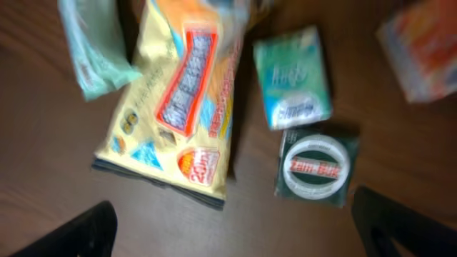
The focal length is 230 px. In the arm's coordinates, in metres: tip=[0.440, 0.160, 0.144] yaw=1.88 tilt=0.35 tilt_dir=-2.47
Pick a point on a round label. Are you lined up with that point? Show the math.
Round label: pixel (318, 143)
Going straight down, the gripper lands at: (245, 147)
Gap right in the image ≈ 0.066 m
Gap up in the image ≈ 0.010 m
Image right, in the arm's axes = (cos(yaw), sin(yaw)) = (cos(1.88), sin(1.88)) = (-0.304, 0.953)
Image up, in the arm's axes = (-sin(yaw), cos(yaw)) = (-0.953, -0.304)
Move = gap right × image right + gap up × image up = 0.066 × (-0.304, 0.953) + 0.010 × (-0.953, -0.304) = (-0.030, 0.060) m
Target = tip + move = (0.440, 0.160) + (-0.030, 0.060) = (0.410, 0.220) m
Distance to move = √((-0.030)² + 0.060²) = 0.067 m
Lined up (within 0.02 m)? 0.067 ≥ 0.02, so no
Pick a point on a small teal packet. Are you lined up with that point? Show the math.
Small teal packet: pixel (288, 56)
Going straight down, the gripper lands at: (245, 147)
Gap right in the image ≈ 0.036 m
Gap up in the image ≈ 0.084 m
Image right, in the arm's axes = (cos(yaw), sin(yaw)) = (cos(1.88), sin(1.88)) = (-0.304, 0.953)
Image up, in the arm's axes = (-sin(yaw), cos(yaw)) = (-0.953, -0.304)
Move = gap right × image right + gap up × image up = 0.036 × (-0.304, 0.953) + 0.084 × (-0.953, -0.304) = (-0.091, 0.009) m
Target = tip + move = (0.440, 0.160) + (-0.091, 0.009) = (0.349, 0.169) m
Distance to move = √((-0.091)² + 0.009²) = 0.091 m
Lined up (within 0.02 m)? 0.091 ≥ 0.02, so no
